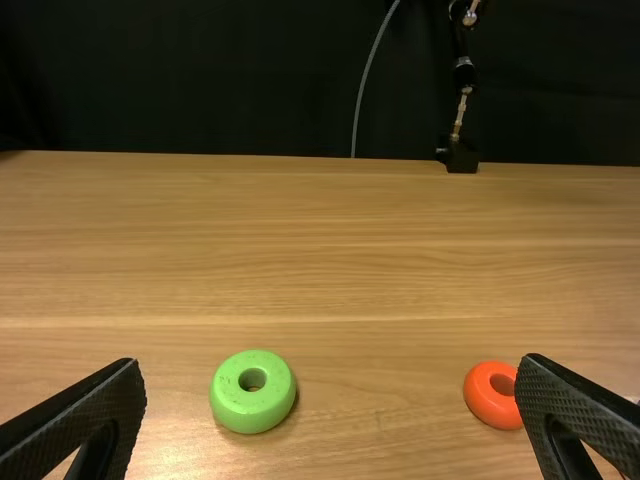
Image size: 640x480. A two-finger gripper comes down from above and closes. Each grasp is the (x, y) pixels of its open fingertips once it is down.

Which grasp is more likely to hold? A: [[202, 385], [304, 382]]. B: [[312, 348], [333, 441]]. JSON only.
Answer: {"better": "A", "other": "misses"}

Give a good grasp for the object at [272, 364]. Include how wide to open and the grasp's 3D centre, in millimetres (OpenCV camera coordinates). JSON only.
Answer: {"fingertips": [[192, 404], [310, 389]], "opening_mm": 73, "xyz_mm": [-44, 99, 243]}

